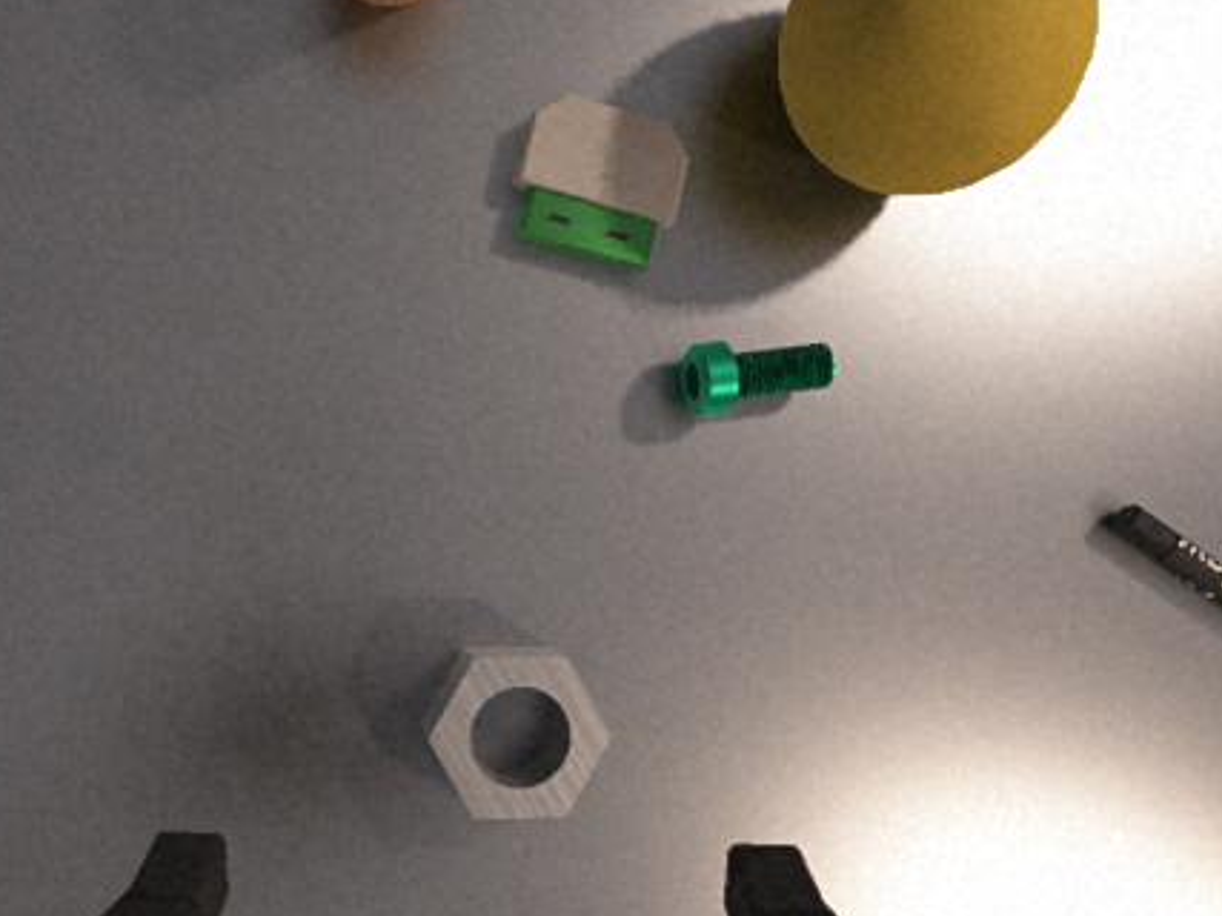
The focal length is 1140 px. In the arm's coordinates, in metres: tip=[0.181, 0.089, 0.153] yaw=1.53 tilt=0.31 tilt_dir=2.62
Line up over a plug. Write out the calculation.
Plug: at (599, 181)
Going straight down, the gripper lands at: (415, 741)
Offset right in the image ≈ 0.036 m
Offset up in the image ≈ 0.117 m
Image right, in the arm's axes = (cos(yaw), sin(yaw)) = (cos(1.53), sin(1.53)) = (0.041, 0.999)
Image up, in the arm's axes = (-sin(yaw), cos(yaw)) = (-0.999, 0.041)
Move = offset right × image right + offset up × image up = 0.036 × (0.041, 0.999) + 0.117 × (-0.999, 0.041) = (-0.115, 0.041) m
Goal = tip + move = (0.181, 0.089) + (-0.115, 0.041) = (0.066, 0.130) m
Length of the move = √((-0.115)² + 0.041²) = 0.122 m
Lined up already (within 0.02 m)? 0.122 ≥ 0.02, so no
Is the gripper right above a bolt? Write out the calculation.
Bolt: at (751, 373)
Going straight down, the gripper lands at: (415, 741)
Offset right in the image ≈ 0.067 m
Offset up in the image ≈ 0.078 m
Image right, in the arm's axes = (cos(yaw), sin(yaw)) = (cos(1.53), sin(1.53)) = (0.041, 0.999)
Image up, in the arm's axes = (-sin(yaw), cos(yaw)) = (-0.999, 0.041)
Move = offset right × image right + offset up × image up = 0.067 × (0.041, 0.999) + 0.078 × (-0.999, 0.041) = (-0.075, 0.070) m
Goal = tip + move = (0.181, 0.089) + (-0.075, 0.070) = (0.106, 0.159) m
Length of the move = √((-0.075)² + 0.070²) = 0.103 m
Lined up (within 0.02 m)? 0.103 ≥ 0.02, so no
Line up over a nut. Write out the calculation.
Nut: at (542, 774)
Going straight down, the gripper lands at: (415, 741)
Offset right in the image ≈ 0.024 m
Offset up in the image ≈ -0.005 m
Image right, in the arm's axes = (cos(yaw), sin(yaw)) = (cos(1.53), sin(1.53)) = (0.041, 0.999)
Image up, in the arm's axes = (-sin(yaw), cos(yaw)) = (-0.999, 0.041)
Move = offset right × image right + offset up × image up = 0.024 × (0.041, 0.999) + (-0.005) × (-0.999, 0.041) = (0.006, 0.024) m
Goal = tip + move = (0.181, 0.089) + (0.006, 0.024) = (0.187, 0.113) m
Length of the move = √(0.006² + 0.024²) = 0.025 m
Lined up already (within 0.02 m)? 0.025 ≥ 0.02, so no
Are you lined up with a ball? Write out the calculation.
Ball: at (940, 35)
Going straight down, the gripper lands at: (415, 741)
Offset right in the image ≈ 0.084 m
Offset up in the image ≈ 0.131 m
Image right, in the arm's axes = (cos(yaw), sin(yaw)) = (cos(1.53), sin(1.53)) = (0.041, 0.999)
Image up, in the arm's axes = (-sin(yaw), cos(yaw)) = (-0.999, 0.041)
Move = offset right × image right + offset up × image up = 0.084 × (0.041, 0.999) + 0.131 × (-0.999, 0.041) = (-0.127, 0.089) m
Goal = tip + move = (0.181, 0.089) + (-0.127, 0.089) = (0.054, 0.178) m
Length of the move = √((-0.127)² + 0.089²) = 0.155 m
Lined up (within 0.02 m)? 0.155 ≥ 0.02, so no
